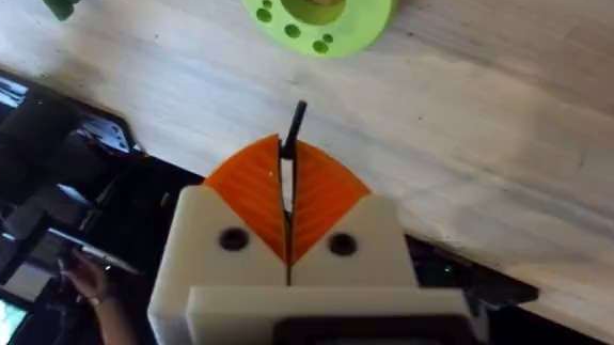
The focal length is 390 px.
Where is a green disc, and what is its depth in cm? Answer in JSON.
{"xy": [331, 29], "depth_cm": 22.1}
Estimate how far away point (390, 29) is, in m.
0.229
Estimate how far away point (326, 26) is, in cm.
22.1
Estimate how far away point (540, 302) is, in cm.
44.6
